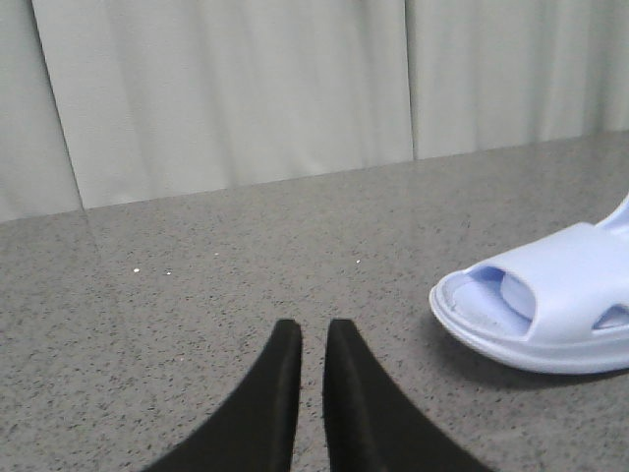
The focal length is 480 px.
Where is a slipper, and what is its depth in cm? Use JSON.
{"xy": [543, 307], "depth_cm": 27.0}
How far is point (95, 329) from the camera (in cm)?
36.5
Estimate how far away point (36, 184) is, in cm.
58.7
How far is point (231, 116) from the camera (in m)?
0.62
